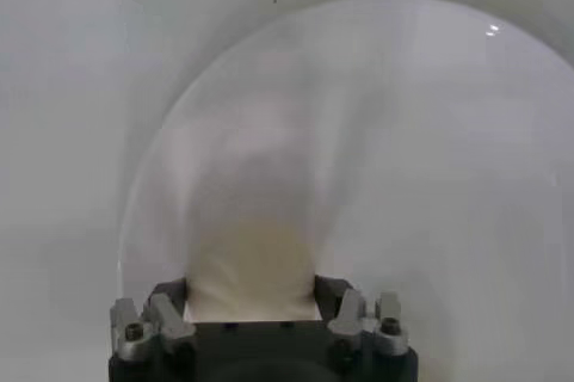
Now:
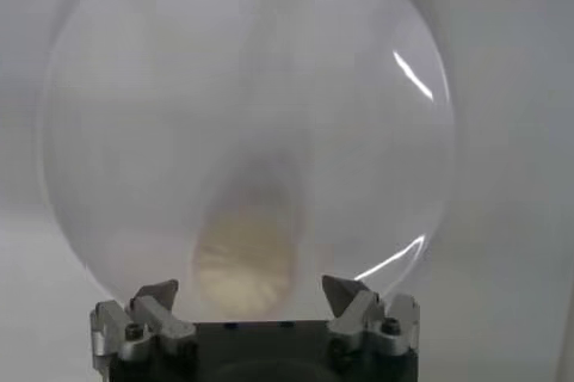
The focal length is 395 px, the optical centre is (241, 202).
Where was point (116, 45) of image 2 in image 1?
[197, 173]
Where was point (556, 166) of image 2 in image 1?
out of view
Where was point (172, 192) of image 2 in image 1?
hidden
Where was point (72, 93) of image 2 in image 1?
[153, 240]
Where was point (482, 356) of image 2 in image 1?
out of view
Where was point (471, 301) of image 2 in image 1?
out of view
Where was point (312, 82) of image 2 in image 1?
[439, 175]
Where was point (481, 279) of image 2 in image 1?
out of view
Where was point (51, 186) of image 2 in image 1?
hidden
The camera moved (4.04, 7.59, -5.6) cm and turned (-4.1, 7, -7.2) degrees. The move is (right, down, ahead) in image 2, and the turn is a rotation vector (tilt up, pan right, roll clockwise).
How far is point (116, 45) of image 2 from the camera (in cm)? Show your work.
Match in image 1: (197, 173)
Lens distortion: small
Without the rotation = (197, 173) rotated by (4.1, -7, 7.2) degrees = (153, 135)
Shift in y = 135 − 45 = 90 px
Pixels from centre = 135 − 202 = -67 px
Depth = (focal length × move down − pixels from centre × move ahead) ÷ shift = (395 × 7.59 − (-67) × (-5.6)) ÷ 90 = (2998.05 − 375.2) ÷ 90 = 2622.85 ÷ 90 = 29.1 cm
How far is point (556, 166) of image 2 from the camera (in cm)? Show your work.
Match in image 1: out of view, so can't triangulate
Estimated depth ≈ 36.3 cm
